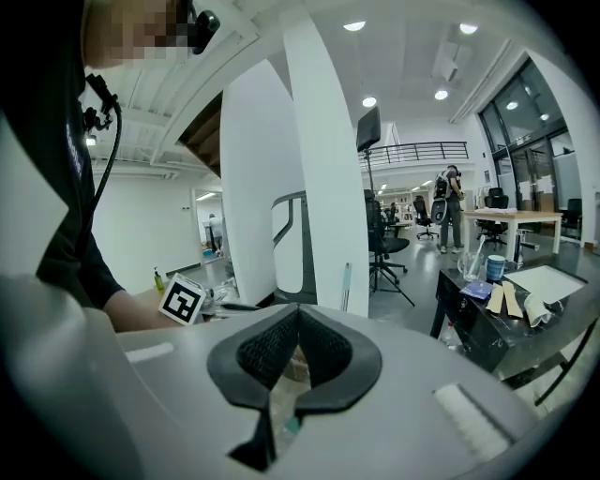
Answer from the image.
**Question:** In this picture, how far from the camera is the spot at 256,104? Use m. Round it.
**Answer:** 1.29 metres

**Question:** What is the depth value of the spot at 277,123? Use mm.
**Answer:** 1666 millimetres

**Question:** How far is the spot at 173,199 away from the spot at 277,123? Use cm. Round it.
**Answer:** 292 centimetres

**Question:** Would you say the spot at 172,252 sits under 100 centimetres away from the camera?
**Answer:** No

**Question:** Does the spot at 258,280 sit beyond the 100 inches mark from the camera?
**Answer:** No

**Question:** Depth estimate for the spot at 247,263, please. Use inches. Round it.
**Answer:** 46 inches

